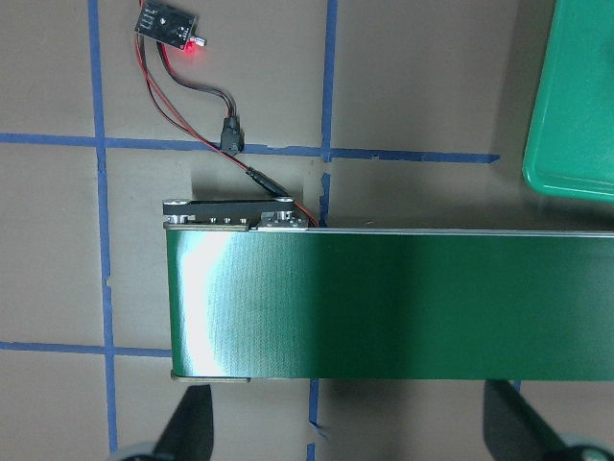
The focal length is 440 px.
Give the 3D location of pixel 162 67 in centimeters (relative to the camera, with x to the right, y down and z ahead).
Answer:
(-15.1, -16.9, 45.6)

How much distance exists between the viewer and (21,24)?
1.467 ft

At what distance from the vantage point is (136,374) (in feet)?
1.715

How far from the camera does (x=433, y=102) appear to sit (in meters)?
0.463

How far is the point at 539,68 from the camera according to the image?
45.6 centimetres

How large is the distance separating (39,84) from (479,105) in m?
0.456

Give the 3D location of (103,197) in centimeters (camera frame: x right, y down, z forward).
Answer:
(-22.4, -3.8, 48.2)

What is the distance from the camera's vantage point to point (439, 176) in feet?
1.567

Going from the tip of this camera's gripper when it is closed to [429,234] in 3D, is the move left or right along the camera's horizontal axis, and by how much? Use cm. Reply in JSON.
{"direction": "right", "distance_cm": 10.0}

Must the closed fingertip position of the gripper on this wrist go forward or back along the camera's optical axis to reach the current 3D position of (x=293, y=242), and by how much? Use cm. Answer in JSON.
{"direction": "forward", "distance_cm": 25.8}

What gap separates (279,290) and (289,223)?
6.7 centimetres

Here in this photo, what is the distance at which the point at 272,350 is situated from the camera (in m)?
0.437

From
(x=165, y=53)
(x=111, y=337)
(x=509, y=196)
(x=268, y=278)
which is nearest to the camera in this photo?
(x=268, y=278)

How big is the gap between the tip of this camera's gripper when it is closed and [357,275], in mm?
266

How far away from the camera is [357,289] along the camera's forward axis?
42.6 centimetres

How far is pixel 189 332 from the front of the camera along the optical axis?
43.3 centimetres

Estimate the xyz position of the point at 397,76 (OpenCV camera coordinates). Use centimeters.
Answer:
(9.1, -16.0, 45.8)

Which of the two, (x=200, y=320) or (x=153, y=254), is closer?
(x=200, y=320)

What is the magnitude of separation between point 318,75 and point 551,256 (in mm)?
289

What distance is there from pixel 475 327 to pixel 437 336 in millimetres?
37

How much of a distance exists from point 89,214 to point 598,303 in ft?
1.740

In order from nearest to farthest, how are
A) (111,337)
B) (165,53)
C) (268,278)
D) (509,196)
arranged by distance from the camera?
(268,278) < (165,53) < (509,196) < (111,337)

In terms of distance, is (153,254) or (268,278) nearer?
(268,278)

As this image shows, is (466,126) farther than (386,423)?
No

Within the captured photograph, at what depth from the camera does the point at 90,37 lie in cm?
45.0

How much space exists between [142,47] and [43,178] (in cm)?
17.6

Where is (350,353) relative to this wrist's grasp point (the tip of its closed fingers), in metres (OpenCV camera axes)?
(0.028, 0.062, 0.278)
